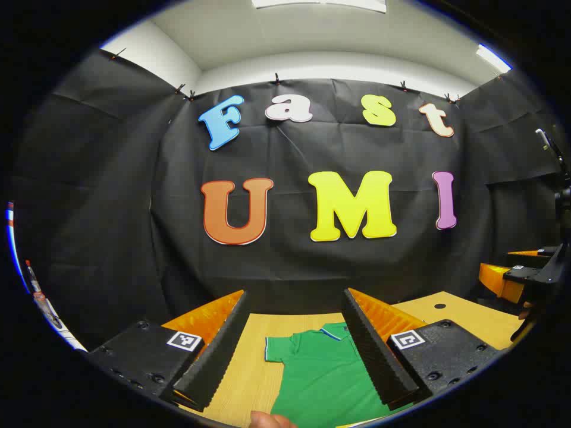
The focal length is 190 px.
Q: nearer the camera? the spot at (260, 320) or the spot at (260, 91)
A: spot at (260, 320)
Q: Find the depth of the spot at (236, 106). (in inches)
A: 34.5
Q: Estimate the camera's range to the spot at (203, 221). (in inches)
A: 29.5
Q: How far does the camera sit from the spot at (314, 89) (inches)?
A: 33.1
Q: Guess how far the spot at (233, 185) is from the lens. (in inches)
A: 30.1
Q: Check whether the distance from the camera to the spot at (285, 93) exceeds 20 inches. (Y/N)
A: Y.
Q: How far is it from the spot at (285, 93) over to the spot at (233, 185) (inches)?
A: 26.7
